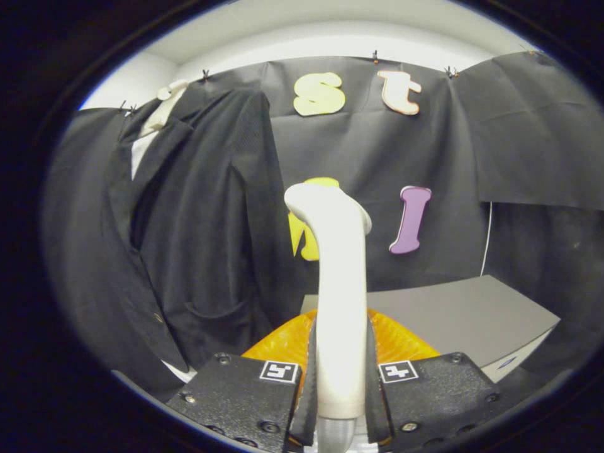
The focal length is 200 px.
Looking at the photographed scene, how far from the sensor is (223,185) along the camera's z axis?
24.4 cm

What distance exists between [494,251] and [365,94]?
81.0 centimetres

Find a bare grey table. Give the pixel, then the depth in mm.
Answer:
(470, 314), 226 mm

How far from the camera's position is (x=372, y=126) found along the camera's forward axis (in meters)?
0.522

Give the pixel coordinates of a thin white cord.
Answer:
(487, 238)

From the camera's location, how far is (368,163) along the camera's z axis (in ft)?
1.829

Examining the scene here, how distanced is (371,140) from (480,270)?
715 millimetres

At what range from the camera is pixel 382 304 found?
340 millimetres

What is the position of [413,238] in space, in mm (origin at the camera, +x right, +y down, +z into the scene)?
(366, 44, 598)

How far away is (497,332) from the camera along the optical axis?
0.149 m

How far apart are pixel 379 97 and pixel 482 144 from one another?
396 millimetres

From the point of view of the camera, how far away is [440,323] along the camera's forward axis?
234mm

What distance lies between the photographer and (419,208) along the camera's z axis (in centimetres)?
57.2

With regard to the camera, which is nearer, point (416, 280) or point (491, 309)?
point (491, 309)

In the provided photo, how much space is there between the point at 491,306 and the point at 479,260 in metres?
0.466

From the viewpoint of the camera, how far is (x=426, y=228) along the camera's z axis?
0.582 metres

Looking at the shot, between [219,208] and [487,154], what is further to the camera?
[487,154]

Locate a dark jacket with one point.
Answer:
(201, 226)

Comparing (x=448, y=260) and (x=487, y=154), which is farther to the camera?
(x=448, y=260)

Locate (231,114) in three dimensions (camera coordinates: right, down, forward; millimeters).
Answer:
(-117, -189, 244)
